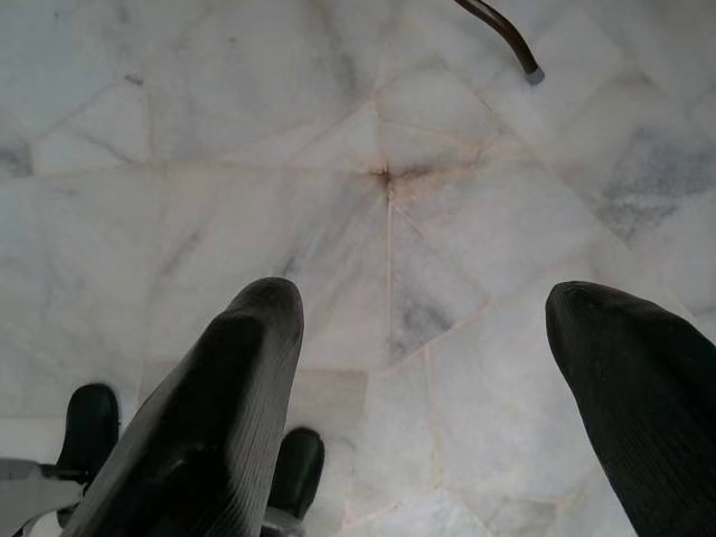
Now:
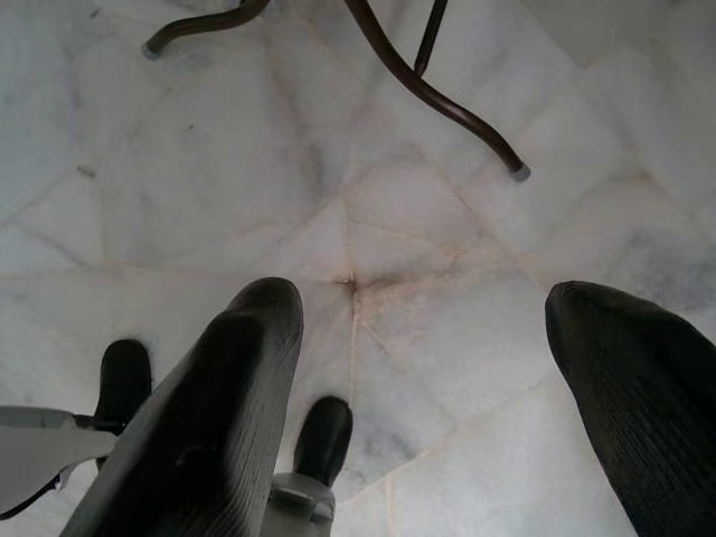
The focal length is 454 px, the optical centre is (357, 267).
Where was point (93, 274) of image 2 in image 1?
[140, 171]
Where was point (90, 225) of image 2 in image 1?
[136, 127]
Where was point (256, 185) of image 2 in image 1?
[294, 90]
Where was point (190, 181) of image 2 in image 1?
[231, 88]
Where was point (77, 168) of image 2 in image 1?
[125, 77]
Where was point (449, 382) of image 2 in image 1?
[479, 259]
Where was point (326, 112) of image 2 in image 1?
[356, 27]
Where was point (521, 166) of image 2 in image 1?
[536, 69]
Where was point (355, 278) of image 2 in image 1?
[388, 169]
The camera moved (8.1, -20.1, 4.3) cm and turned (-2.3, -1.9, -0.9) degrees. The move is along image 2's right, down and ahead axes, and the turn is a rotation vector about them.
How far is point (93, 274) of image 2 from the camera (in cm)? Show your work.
Match in image 1: (140, 171)
Lens distortion: small
With the camera's turn undone = (140, 171) rotated by (2.3, 1.9, 0.9) degrees = (158, 150)
Shift in y = 150 - 274 = -124 px
Pixels from centre = 150 - 267 = -117 px
Depth = (focal length × move down - pixels from centre × move ahead) / shift = (454 × (-20.1) - (-117) × 4.3) / (-124) = (-9125.4 - (-503.1)) / (-124) = -8622.3 / (-124) = 69.5 cm
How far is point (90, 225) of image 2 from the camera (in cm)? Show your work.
Match in image 1: (136, 127)
Lens distortion: small
With the camera's turn undone = (136, 127) rotated by (2.3, 1.9, 0.9) degrees = (154, 106)
Shift in y = 106 - 225 = -119 px
Pixels from centre = 106 - 267 = -161 px
Depth = (focal length × move down - pixels from centre × move ahead) / shift = (454 × (-20.1) - (-161) × 4.3) / (-119) = (-9125.4 - (-692.3)) / (-119) = -8433.1 / (-119) = 70.9 cm
